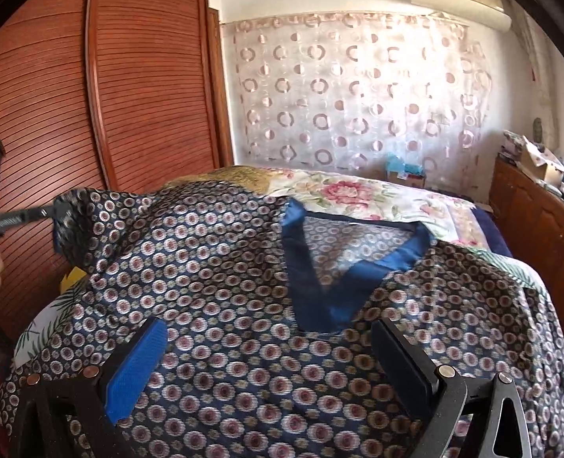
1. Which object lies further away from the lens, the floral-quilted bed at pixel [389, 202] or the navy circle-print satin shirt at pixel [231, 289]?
Between the floral-quilted bed at pixel [389, 202] and the navy circle-print satin shirt at pixel [231, 289], the greater distance from the camera belongs to the floral-quilted bed.
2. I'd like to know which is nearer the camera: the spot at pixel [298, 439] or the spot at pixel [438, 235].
Between the spot at pixel [298, 439] and the spot at pixel [438, 235], the one more in the foreground is the spot at pixel [298, 439].
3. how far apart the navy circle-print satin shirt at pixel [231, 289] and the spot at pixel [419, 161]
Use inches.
The distance from the navy circle-print satin shirt at pixel [231, 289] to the spot at pixel [419, 161] is 78.6 inches.
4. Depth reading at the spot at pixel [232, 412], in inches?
The spot at pixel [232, 412] appears at a camera distance of 5.8 inches.
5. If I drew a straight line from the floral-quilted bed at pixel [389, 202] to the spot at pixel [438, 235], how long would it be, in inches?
A string stretched from the floral-quilted bed at pixel [389, 202] to the spot at pixel [438, 235] would measure 12.5 inches.
